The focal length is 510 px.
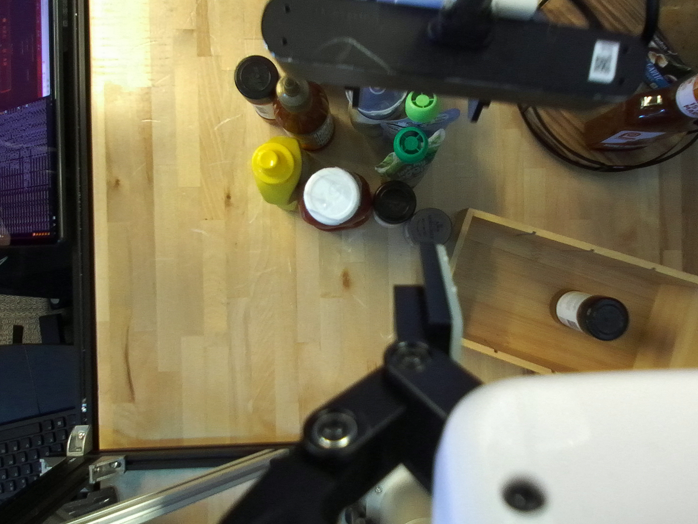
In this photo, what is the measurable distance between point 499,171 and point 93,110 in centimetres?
49.8

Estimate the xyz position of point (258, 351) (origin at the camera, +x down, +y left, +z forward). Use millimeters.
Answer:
(109, 109, 635)

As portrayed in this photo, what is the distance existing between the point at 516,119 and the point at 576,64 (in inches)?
15.76

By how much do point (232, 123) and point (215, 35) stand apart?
10.7 centimetres

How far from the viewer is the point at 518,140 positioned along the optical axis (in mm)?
614

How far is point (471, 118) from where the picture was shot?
405mm

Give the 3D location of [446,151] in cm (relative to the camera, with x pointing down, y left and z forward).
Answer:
(-13.5, -12.0, 61.8)

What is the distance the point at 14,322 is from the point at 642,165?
1.71 m

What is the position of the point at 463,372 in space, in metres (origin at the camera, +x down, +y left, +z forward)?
(0.023, -0.025, 0.108)

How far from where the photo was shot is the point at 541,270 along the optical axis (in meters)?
0.61

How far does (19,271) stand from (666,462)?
1066 mm

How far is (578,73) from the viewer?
23.4 cm

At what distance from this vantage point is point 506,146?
24.21 inches

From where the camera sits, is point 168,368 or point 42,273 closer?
point 168,368

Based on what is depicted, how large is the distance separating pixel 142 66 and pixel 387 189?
1.146 feet

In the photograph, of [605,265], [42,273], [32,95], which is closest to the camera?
[605,265]

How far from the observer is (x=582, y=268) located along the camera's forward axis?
1.994 ft

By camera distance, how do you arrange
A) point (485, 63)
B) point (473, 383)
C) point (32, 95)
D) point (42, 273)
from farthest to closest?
point (42, 273)
point (32, 95)
point (485, 63)
point (473, 383)

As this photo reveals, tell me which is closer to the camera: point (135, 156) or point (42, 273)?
point (135, 156)

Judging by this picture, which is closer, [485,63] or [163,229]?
[485,63]

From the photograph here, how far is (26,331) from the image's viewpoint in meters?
1.59

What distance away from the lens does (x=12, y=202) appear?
2.203 feet

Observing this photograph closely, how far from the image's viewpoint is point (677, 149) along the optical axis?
587mm
